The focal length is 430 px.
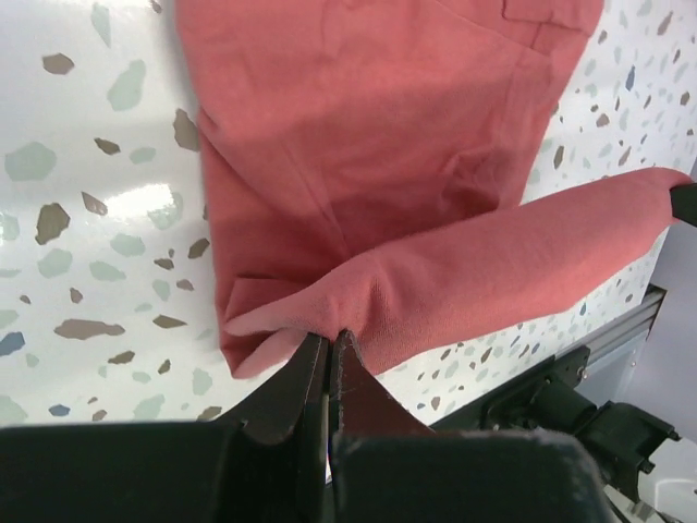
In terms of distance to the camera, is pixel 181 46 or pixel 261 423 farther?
pixel 181 46

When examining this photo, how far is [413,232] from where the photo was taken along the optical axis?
0.975 feet

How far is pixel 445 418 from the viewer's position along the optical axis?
46.0cm

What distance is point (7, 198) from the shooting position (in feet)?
0.588

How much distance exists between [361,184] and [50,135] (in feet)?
0.518

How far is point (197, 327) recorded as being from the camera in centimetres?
25.4

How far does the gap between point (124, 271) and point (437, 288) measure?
16.1 cm

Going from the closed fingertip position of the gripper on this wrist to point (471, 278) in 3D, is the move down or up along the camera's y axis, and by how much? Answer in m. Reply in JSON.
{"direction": "up", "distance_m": 0.019}

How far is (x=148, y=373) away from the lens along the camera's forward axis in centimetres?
24.9

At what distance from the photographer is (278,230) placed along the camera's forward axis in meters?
0.245

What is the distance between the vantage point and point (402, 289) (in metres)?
0.155

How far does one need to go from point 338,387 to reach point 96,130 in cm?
16.9

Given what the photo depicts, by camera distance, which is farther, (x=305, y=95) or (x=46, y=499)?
(x=305, y=95)

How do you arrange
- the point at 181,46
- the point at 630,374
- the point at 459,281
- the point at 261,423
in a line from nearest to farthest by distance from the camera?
the point at 261,423, the point at 459,281, the point at 181,46, the point at 630,374

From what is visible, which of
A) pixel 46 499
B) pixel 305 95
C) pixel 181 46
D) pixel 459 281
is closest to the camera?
pixel 46 499

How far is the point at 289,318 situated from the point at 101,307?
129 mm

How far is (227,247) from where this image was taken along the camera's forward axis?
23.5 cm

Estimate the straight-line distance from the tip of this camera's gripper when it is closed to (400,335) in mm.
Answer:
24

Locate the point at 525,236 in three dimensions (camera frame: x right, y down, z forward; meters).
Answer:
(0.074, -0.012, 0.185)

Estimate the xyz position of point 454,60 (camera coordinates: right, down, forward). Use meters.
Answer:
(0.061, -0.126, 0.259)

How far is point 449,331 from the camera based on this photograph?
0.160 m

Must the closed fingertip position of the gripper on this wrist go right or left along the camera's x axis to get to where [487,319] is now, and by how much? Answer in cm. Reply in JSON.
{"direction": "right", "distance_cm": 6.0}

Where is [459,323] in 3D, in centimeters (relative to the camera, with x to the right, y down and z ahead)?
(3.9, 2.2, 16.0)

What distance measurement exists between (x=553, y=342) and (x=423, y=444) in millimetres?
560

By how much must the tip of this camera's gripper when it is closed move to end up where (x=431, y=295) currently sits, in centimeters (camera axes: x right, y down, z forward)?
(3.6, -1.3, 0.8)

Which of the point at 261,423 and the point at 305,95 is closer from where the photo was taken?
the point at 261,423

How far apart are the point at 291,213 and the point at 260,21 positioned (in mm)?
96
